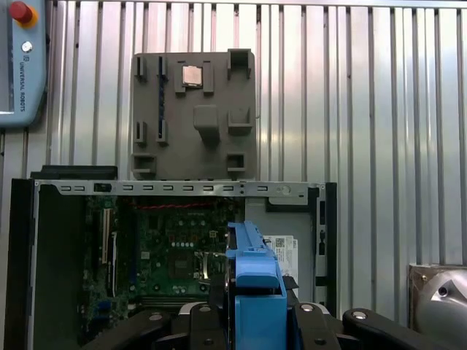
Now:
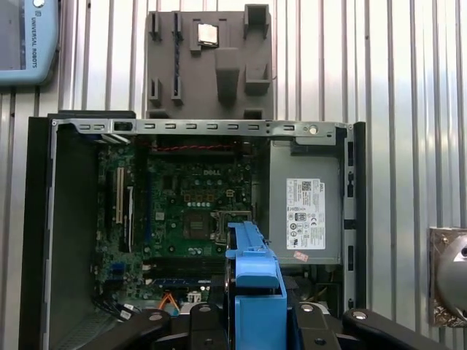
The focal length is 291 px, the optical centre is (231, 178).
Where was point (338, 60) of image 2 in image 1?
[321, 99]
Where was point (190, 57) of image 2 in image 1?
[174, 97]
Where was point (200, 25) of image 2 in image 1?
[184, 67]
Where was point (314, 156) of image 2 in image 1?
[287, 213]
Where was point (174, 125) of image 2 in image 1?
[152, 187]
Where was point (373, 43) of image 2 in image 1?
[354, 82]
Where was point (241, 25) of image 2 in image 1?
[225, 67]
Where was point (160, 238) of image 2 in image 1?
[145, 277]
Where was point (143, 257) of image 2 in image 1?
[128, 295]
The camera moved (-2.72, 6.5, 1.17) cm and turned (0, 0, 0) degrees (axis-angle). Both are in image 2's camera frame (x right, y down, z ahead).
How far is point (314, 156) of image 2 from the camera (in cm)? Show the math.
Same point in image 1: (287, 213)
Lens distortion: small
Corrected for the turn = (287, 213) rotated by (0, 0, 0) degrees = (287, 213)
Disparity in y = 213 − 156 = 57 px
Pixels from centre = 213 − 178 = 35 px
Depth = (focal length × move down − pixels from centre × move ahead) ÷ disparity = (291 × 6.5 − 35 × 1.17) ÷ 57 = (1891.5 − 40.95) ÷ 57 = 1850.55 ÷ 57 = 32.5 cm
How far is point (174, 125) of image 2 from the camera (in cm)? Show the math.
Same point in image 1: (152, 187)
Lens distortion: small
Corrected for the turn = (152, 187) rotated by (0, 0, 0) degrees = (152, 187)
Disparity in y = 187 − 125 = 62 px
Pixels from centre = 187 − 178 = 9 px
Depth = (focal length × move down − pixels from centre × move ahead) ÷ disparity = (291 × 6.5 − 9 × 1.17) ÷ 62 = (1891.5 − 10.53) ÷ 62 = 1880.97 ÷ 62 = 30.3 cm
